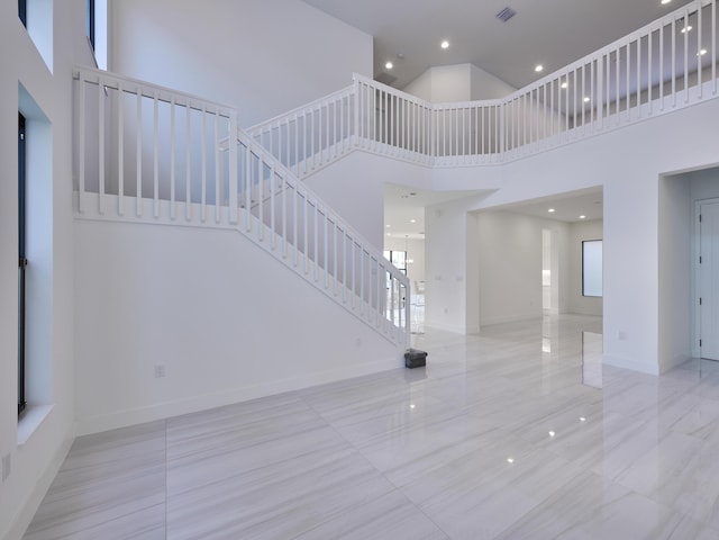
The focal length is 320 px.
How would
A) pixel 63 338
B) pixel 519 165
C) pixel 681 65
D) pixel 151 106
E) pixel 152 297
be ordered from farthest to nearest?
1. pixel 681 65
2. pixel 519 165
3. pixel 151 106
4. pixel 152 297
5. pixel 63 338

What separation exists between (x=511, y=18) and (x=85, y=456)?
26.9 feet

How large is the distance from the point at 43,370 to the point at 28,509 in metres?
0.71

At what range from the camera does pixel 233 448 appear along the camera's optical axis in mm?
2275

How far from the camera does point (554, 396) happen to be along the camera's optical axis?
10.6 feet

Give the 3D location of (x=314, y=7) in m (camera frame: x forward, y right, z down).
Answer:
(5.79, -0.82, -4.70)

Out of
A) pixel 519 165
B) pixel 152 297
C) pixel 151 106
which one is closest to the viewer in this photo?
pixel 152 297

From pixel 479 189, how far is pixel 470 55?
3.34m

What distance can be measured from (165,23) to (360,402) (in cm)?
570

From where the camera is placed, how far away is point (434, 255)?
7.16 meters

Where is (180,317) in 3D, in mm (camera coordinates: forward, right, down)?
(2771, -1539, 410)

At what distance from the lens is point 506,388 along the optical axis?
3443 millimetres

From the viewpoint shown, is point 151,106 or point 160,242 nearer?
point 160,242

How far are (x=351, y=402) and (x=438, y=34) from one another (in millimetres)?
6834

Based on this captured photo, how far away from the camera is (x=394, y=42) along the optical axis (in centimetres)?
655

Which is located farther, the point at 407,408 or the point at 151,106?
the point at 151,106

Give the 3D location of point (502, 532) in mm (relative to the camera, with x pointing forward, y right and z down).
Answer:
(1531, 680, 1245)

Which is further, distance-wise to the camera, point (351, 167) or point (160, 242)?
point (351, 167)

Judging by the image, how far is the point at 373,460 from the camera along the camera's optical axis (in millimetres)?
2125

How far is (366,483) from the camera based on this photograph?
1.90 meters

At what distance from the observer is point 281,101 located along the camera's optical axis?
220 inches

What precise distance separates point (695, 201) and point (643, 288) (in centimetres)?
166

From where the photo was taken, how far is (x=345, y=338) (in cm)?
371
